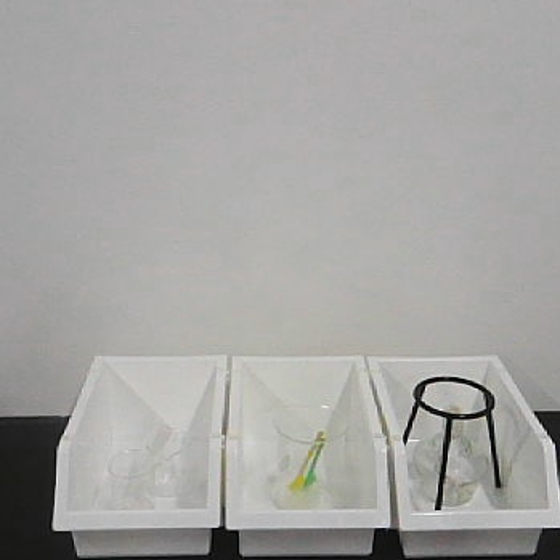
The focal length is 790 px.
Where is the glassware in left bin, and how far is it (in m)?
(137, 477), 0.857 m
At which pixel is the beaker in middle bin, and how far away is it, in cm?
(302, 443), 93.7 cm
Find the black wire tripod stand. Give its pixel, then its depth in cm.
(437, 379), 91.4 cm
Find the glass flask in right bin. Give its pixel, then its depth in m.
(466, 480), 0.853 m
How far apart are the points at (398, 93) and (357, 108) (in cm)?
4.7
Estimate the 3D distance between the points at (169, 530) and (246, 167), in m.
0.409
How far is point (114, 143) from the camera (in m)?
0.875
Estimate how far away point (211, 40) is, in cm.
83.5
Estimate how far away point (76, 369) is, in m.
0.984
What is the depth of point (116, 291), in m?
0.942
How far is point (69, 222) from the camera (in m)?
0.904
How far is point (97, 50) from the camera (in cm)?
83.6
